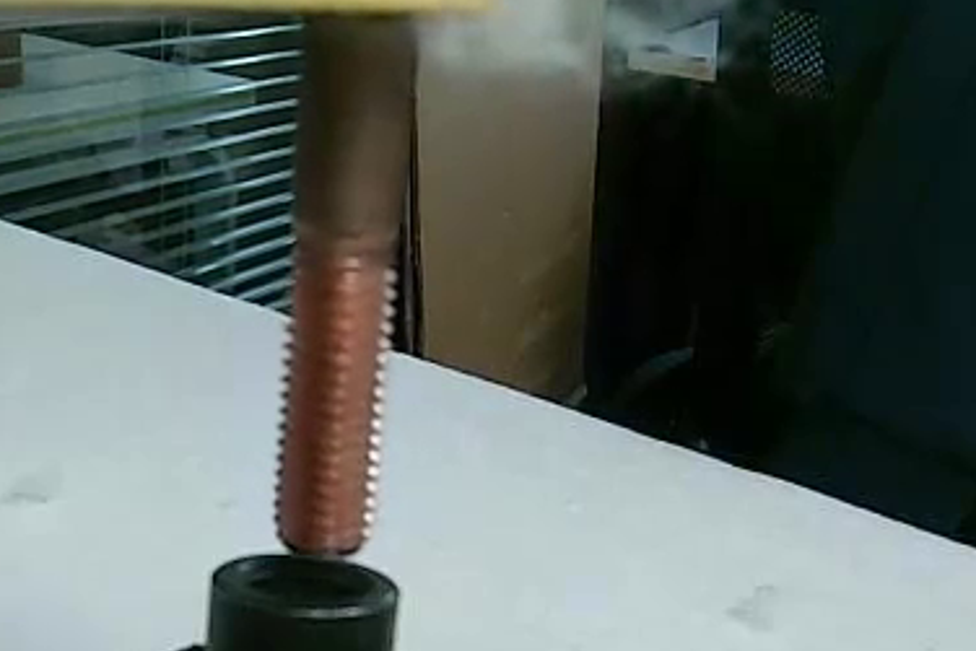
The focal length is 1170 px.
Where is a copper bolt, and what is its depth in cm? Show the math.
Location: (359, 58)
Edges: (295, 281), (391, 288)
Size in the image = sqrt((391 - 295)^2 + (288 - 281)^2) = 96 px
Real size ≈ 1.0 cm
Distance = focal length * real size / size in the image = 1170 * 1.0 / 96 = 12.2 cm
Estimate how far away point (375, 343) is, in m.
0.124
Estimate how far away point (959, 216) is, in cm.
45.3
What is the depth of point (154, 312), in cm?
55.7
